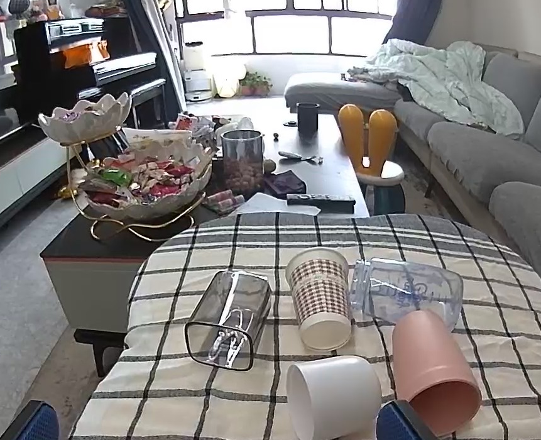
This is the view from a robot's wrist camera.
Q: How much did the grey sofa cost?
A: The photo can't show what the grey sofa cost, so I can't tell.
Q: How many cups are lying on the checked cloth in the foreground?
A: There are five cups lying on the checked cloth.
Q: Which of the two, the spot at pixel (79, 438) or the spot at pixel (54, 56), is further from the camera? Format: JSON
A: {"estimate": "spot at pixel (54, 56)"}
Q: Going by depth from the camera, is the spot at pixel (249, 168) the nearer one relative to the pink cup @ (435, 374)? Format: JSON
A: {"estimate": false}
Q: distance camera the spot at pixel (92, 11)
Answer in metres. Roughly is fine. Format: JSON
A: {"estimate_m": 2.75}
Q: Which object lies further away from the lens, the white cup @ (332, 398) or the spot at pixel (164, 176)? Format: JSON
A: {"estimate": "spot at pixel (164, 176)"}
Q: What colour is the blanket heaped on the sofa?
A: The blanket on the sofa is a pale green.
